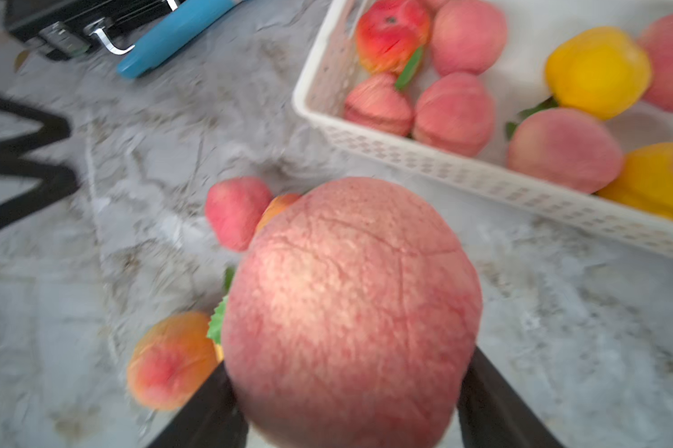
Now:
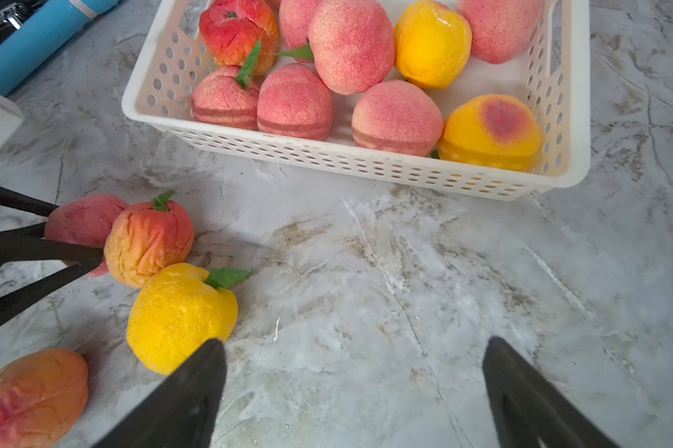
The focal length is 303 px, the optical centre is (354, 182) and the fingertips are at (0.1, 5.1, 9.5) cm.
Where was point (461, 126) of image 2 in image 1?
[649, 173]
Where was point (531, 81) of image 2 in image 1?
out of view
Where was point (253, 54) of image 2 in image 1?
[412, 62]
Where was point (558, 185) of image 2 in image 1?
out of view
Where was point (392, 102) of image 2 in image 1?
[574, 134]
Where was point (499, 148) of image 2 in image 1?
out of view
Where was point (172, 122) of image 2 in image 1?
[334, 122]
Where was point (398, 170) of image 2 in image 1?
[561, 206]
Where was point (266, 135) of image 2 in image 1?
[428, 147]
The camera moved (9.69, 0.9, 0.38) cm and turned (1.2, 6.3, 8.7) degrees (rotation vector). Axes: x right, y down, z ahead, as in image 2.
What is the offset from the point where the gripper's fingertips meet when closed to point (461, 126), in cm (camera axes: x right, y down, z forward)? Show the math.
Match in image 1: (649, 173)
Lens distortion: small
Without the rotation = (649, 173) rotated by (-1.2, -6.3, -8.7) degrees = (586, 142)
Shift in x = 586 - 461 = 125 px
Pixels from centre = 586 - 354 = 232 px
Depth = (focal length * move right - pixels from centre * move ahead) / shift = (303 * 9.69 - 232 * 0.38) / 125 = (2936.07 - 88.16) / 125 = 2847.91 / 125 = 22.8 cm
Right of the camera ~ 8.0 cm
Down from the camera ~ -3.9 cm
Offset = (right, down, depth) - fingertips = (8.0, -3.9, 22.8) - (0.1, 5.1, 9.5) = (7.9, -9.0, 13.3) cm
Would closing now pinch that exact spot? no
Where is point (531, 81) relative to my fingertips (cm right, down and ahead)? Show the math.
Match in image 1: out of view, so can't triangulate
Estimated depth ~ 26.7 cm
Right of the camera ~ 15.6 cm
Down from the camera ~ -8.3 cm
Offset = (right, down, depth) - fingertips = (15.6, -8.3, 26.7) - (0.1, 5.1, 9.5) = (15.5, -13.4, 17.2) cm
Would closing now pinch that exact spot? no
